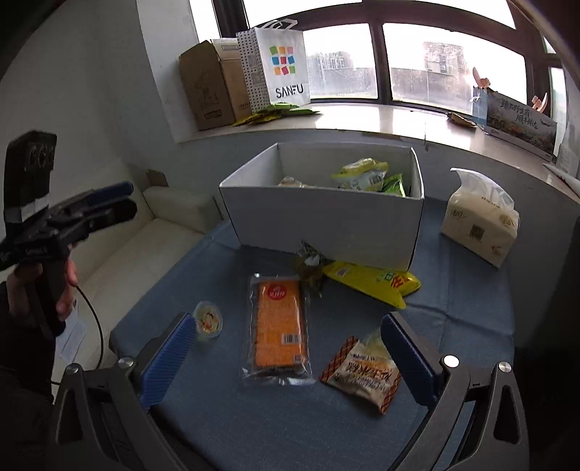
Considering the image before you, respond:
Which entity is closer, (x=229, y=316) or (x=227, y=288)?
(x=229, y=316)

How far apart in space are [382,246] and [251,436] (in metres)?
0.28

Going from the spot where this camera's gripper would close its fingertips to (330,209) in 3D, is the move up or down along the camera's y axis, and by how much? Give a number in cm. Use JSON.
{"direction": "up", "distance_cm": 8.7}

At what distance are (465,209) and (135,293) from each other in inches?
40.40

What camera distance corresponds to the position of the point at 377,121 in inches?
18.85

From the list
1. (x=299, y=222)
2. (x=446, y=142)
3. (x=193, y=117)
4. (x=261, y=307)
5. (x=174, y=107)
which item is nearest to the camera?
(x=261, y=307)

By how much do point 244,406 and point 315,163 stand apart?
44.5cm

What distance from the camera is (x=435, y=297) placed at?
0.25 metres

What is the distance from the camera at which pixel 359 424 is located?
0.538ft

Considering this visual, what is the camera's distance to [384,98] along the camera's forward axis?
2.375 ft

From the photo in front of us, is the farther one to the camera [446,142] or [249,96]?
[249,96]

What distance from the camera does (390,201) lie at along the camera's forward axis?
0.23 m

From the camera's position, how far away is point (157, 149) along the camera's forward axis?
89.8 centimetres

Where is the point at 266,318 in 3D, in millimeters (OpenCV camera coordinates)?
(-23, 82, 259)

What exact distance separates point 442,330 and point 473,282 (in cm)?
10.7

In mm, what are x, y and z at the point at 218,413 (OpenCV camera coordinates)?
(-76, 184, 194)

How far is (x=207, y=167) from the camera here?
0.79 m

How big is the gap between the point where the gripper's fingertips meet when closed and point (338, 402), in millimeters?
144

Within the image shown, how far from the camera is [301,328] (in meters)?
0.25

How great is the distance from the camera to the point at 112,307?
69.7 centimetres

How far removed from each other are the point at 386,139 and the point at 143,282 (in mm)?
949

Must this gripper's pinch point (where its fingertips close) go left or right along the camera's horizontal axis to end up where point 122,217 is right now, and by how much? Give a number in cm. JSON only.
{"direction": "left", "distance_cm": 12.5}

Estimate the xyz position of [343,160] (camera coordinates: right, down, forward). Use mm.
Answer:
(116, -181, 413)

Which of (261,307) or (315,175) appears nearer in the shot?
(261,307)

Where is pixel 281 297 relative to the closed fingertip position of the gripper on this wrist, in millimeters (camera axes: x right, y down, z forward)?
(-7, 24, 152)

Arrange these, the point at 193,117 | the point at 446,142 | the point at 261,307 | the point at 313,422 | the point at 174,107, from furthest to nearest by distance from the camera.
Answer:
the point at 193,117 → the point at 174,107 → the point at 446,142 → the point at 261,307 → the point at 313,422

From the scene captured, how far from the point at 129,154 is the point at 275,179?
1.14m
